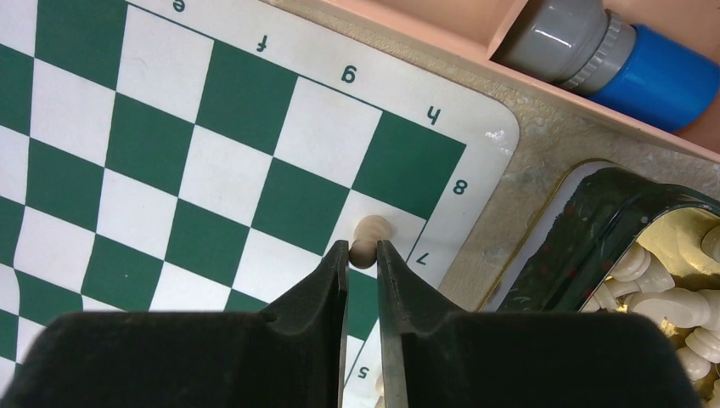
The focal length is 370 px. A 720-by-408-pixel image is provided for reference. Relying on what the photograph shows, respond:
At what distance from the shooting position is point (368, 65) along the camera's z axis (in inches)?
5.74

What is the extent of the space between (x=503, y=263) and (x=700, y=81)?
0.312 feet

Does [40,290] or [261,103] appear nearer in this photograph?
[261,103]

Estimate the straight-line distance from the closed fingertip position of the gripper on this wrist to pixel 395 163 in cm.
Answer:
3.8

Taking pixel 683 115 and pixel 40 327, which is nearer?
pixel 683 115

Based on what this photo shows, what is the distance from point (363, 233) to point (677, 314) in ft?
0.438

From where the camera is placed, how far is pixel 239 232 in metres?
0.176

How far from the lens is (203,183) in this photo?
0.169 m

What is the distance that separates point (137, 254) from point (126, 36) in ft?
0.334

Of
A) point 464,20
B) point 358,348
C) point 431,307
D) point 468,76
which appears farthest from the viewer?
point 358,348

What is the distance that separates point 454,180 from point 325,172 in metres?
0.056

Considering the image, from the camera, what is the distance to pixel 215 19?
14.5cm

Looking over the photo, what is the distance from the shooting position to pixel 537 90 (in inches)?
4.51

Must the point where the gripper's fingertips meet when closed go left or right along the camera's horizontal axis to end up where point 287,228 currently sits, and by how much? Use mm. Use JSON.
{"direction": "left", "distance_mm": 36}

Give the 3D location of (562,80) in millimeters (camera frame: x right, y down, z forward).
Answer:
(64, -42, 120)

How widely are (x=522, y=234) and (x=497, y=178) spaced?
30mm

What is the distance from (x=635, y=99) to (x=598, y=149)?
0.117ft

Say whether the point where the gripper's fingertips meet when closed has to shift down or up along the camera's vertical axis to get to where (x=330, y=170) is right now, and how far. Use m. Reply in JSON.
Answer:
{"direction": "up", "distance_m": 0.032}

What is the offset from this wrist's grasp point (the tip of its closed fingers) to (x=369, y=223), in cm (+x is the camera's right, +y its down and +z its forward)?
(0.3, -0.9, 1.4)

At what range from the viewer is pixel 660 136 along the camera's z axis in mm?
106

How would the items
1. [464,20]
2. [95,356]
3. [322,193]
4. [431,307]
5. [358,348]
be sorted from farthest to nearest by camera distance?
[358,348] → [322,193] → [464,20] → [431,307] → [95,356]

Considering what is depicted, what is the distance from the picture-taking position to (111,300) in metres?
0.197

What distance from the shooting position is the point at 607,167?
0.137m

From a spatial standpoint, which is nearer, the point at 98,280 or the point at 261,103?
the point at 261,103

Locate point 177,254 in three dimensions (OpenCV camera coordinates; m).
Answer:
(-0.095, 0.022, 0.184)

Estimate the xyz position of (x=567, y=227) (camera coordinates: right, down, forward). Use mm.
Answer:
(75, 6, 136)

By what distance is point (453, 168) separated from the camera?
156 millimetres
